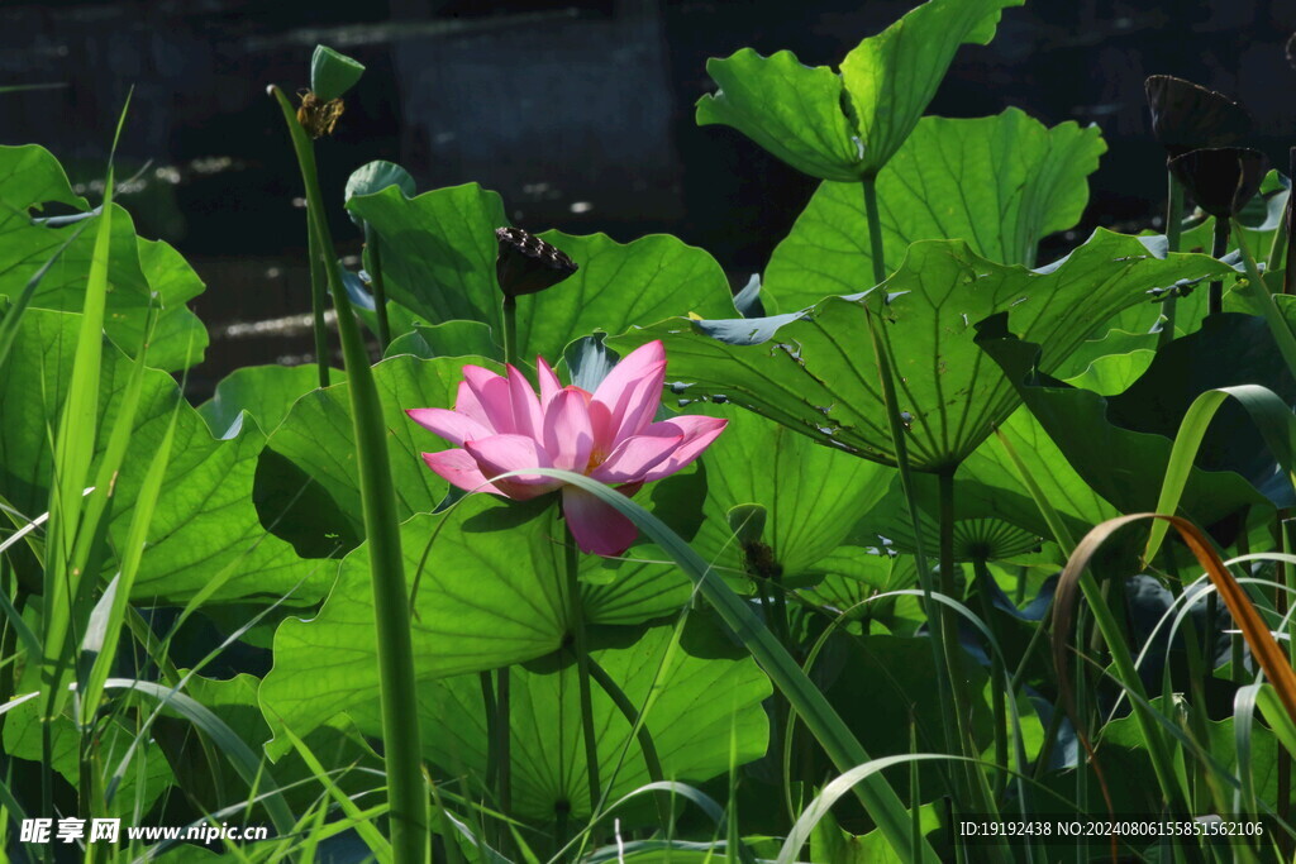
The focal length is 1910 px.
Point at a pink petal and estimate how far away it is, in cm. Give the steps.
Pixel: (634, 388)
Edge pixels: (611, 442), (654, 340)
Span in the image = sqrt((654 - 611)^2 + (442 - 340)^2) = 111 px
True span ≈ 6.9 cm
Depth = focal length * true span / span in the image = 1910 * 6.9 / 111 = 118.7 cm
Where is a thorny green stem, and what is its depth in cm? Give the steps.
Pixel: (904, 457)
Edge pixels: (861, 181), (954, 749)
Span in the image = sqrt((954 - 861)^2 + (749 - 181)^2) = 576 px
True span ≈ 34.1 cm
Depth = focal length * true span / span in the image = 1910 * 34.1 / 576 = 113.1 cm
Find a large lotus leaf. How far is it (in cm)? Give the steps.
Pixel: (920, 338)
Edge pixels: (677, 390), (1232, 271)
Span in the image = sqrt((1232 - 677)^2 + (390 - 271)^2) = 568 px
True span ≈ 39.5 cm
Depth = focal length * true span / span in the image = 1910 * 39.5 / 568 = 132.8 cm
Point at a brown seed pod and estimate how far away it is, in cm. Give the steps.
Pixel: (1194, 115)
Edge pixels: (1147, 100), (1249, 133)
Span in the image = sqrt((1249 - 1147)^2 + (133 - 100)^2) = 107 px
True span ≈ 8.8 cm
Depth = focal length * true span / span in the image = 1910 * 8.8 / 107 = 157.1 cm
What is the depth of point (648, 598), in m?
1.468
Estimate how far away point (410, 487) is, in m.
1.496
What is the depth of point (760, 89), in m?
1.824
